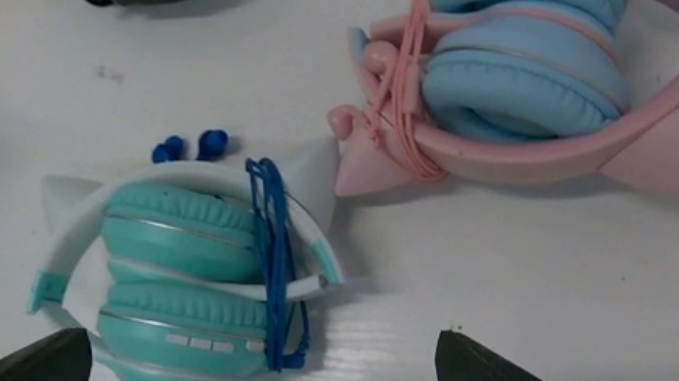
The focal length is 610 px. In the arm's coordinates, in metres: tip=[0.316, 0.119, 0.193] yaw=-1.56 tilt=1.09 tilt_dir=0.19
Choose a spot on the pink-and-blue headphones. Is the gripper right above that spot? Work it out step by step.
Pink-and-blue headphones: pixel (534, 47)
Where the gripper would land: (390, 366)
Gap right in the image ≈ 0.075 m
Gap up in the image ≈ 0.124 m
Image right, in the arm's axes = (cos(yaw), sin(yaw)) = (cos(-1.56), sin(-1.56)) = (0.011, -1.000)
Image up, in the arm's axes = (-sin(yaw), cos(yaw)) = (1.000, 0.011)
Move = gap right × image right + gap up × image up = 0.075 × (0.011, -1.000) + 0.124 × (1.000, 0.011) = (0.125, -0.074) m
Target = tip + move = (0.316, 0.119) + (0.125, -0.074) = (0.441, 0.045) m
Distance to move = √(0.125² + (-0.074)²) = 0.145 m
Lined up (within 0.02 m)? 0.145 ≥ 0.02, so no
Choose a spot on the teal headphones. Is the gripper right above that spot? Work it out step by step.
Teal headphones: pixel (192, 288)
Where the gripper would land: (390, 366)
Gap right in the image ≈ -0.076 m
Gap up in the image ≈ 0.033 m
Image right, in the arm's axes = (cos(yaw), sin(yaw)) = (cos(-1.56), sin(-1.56)) = (0.011, -1.000)
Image up, in the arm's axes = (-sin(yaw), cos(yaw)) = (1.000, 0.011)
Move = gap right × image right + gap up × image up = -0.076 × (0.011, -1.000) + 0.033 × (1.000, 0.011) = (0.032, 0.076) m
Target = tip + move = (0.316, 0.119) + (0.032, 0.076) = (0.348, 0.195) m
Distance to move = √(0.032² + 0.076²) = 0.082 m
Lined up (within 0.02 m)? 0.082 ≥ 0.02, so no
